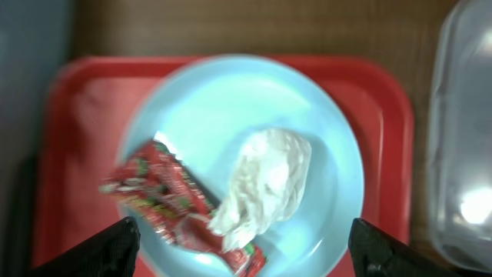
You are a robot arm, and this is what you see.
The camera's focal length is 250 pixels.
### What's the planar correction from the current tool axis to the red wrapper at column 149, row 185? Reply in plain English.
The sideways and vertical offset from the gripper's axis to the red wrapper at column 149, row 185 is 7.6 cm to the left and 4.6 cm down.

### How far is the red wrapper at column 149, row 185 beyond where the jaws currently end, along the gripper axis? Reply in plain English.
Only counting the approach direction, the red wrapper at column 149, row 185 is forward of the fingertip plane by 9.3 cm.

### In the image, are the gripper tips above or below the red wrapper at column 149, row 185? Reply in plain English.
The gripper tips appear below the red wrapper at column 149, row 185 in the image.

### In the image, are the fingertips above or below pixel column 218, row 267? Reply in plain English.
The fingertips appear above pixel column 218, row 267 in the image.

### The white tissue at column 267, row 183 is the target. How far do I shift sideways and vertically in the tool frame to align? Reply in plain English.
The alignment correction needed for the white tissue at column 267, row 183 in the gripper's own frame is 1.7 cm to the right and 3.5 cm down.

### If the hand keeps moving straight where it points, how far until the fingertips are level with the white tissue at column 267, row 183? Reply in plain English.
Along where the gripper points, the separation between its tips and the white tissue at column 267, row 183 is 8.0 cm.

